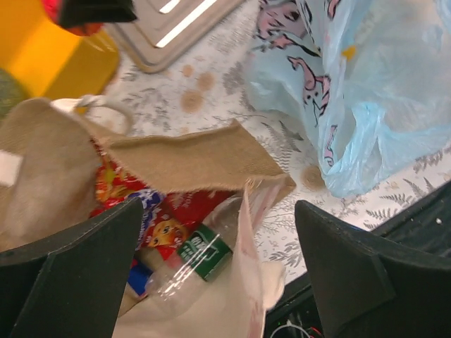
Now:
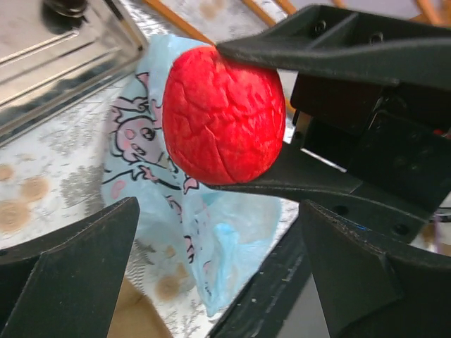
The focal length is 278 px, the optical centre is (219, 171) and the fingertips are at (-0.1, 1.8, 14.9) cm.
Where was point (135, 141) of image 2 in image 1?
[275, 22]
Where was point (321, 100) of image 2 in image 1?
out of view
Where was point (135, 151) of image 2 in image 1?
[273, 27]
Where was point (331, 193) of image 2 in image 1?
out of view
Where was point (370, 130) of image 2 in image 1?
out of view
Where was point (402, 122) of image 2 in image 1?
out of view
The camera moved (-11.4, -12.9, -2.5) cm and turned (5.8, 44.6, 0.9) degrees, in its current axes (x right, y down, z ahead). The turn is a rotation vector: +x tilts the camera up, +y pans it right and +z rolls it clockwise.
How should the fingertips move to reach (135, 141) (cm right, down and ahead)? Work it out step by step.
In image 1: (275, 22)
Lens distortion: small
With the camera's turn undone = (275, 22) rotated by (-5.8, -44.6, -0.9) degrees = (37, 37)
Parallax in y = 37 - 141 = -104 px
Pixels from centre = 37 - 171 = -134 px
Depth = (focal length × move down - pixels from centre × move ahead) / parallax = (278 × (-12.9) - (-134) × (-2.5)) / (-104) = (-3586.2 - 335) / (-104) = -3921.2 / (-104) = 37.7 cm
Right of the camera = (x - centre x) × depth / focal length = (135 - 219) × 37.7 / 278 = -11.4 cm
Down from the camera = (y - centre y) × depth / focal length = (141 - 171) × 37.7 / 278 = -4.1 cm
From the fingertips = (right, down, depth) - fingertips = (-11.4, -4.1, 37.7) - (-0.1, 1.8, 14.9) = (-11.3, -5.9, 22.8) cm
Between the fingers? no
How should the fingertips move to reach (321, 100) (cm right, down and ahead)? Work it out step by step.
In image 1: out of view, so can't triangulate
Estimated depth ≈ 16.6 cm
Right of the camera = (x - centre x) × depth / focal length = (321 - 219) × 16.6 / 278 = 6.1 cm
Down from the camera = (y - centre y) × depth / focal length = (100 - 171) × 16.6 / 278 = -4.2 cm
From the fingertips = (right, down, depth) - fingertips = (6.1, -4.2, 16.6) - (-0.1, 1.8, 14.9) = (6.2, -6.0, 1.7) cm
Between the fingers? no
